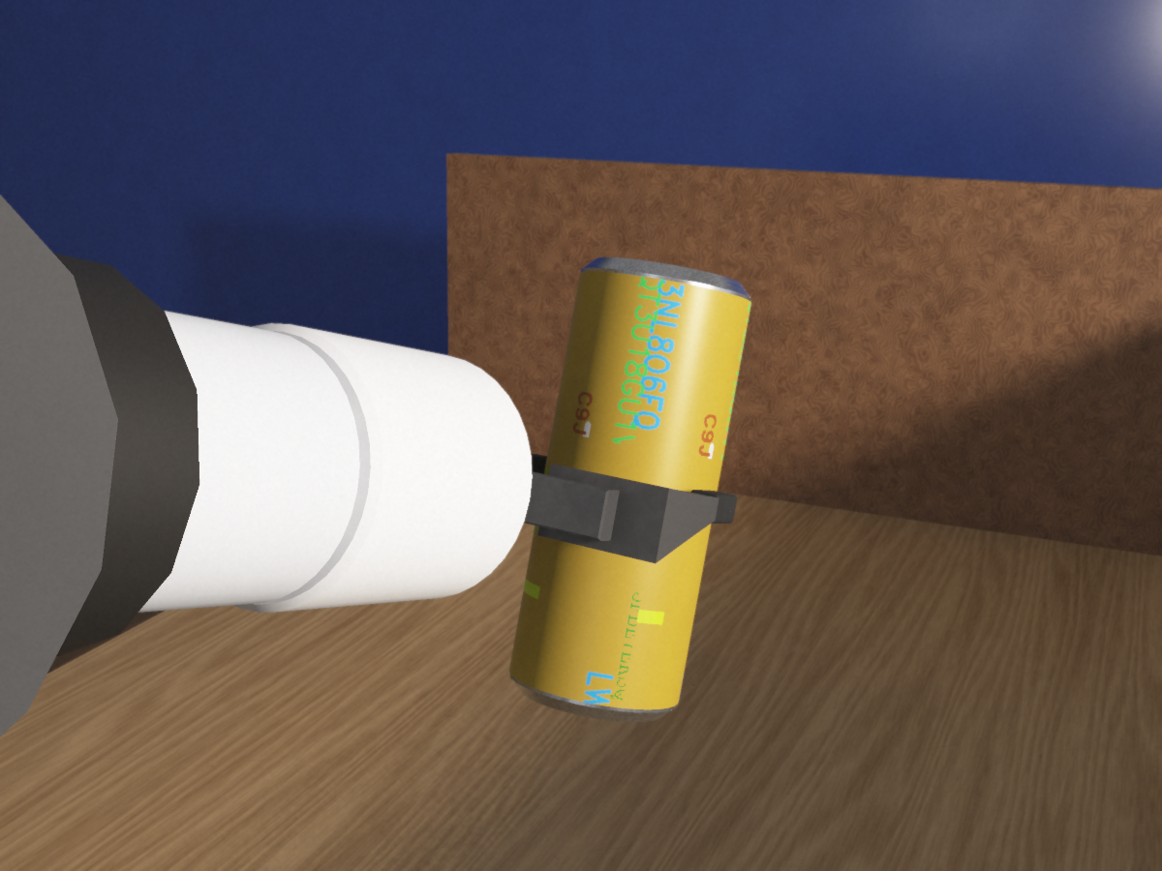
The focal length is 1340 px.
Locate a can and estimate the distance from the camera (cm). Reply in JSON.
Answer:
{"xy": [643, 429], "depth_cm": 38.6}

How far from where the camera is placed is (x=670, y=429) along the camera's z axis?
1.270ft

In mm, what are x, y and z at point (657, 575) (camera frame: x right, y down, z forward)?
(22, 41, 390)

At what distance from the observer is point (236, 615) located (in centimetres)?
123.6

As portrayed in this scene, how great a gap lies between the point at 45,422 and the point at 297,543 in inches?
3.39

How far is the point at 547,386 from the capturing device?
1668mm

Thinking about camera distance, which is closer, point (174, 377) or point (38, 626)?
point (38, 626)

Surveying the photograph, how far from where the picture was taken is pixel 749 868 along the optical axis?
2.836 feet

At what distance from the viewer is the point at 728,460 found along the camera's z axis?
1.596 meters

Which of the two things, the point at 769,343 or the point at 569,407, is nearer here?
the point at 569,407

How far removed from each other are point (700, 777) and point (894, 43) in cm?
232.9

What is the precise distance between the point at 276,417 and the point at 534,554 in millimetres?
181

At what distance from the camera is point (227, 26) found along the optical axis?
340.3 cm

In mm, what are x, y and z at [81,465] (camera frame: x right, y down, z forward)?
(-61, 4, 164)

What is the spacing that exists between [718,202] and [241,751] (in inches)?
32.75

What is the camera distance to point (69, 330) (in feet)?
0.524

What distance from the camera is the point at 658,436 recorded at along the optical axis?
387 mm

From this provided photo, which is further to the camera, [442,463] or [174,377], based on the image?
[442,463]
